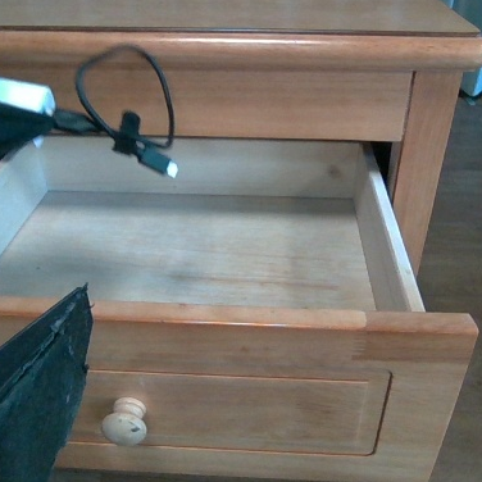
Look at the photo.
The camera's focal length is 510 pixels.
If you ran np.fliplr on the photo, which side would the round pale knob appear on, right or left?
right
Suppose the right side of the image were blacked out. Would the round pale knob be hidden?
no
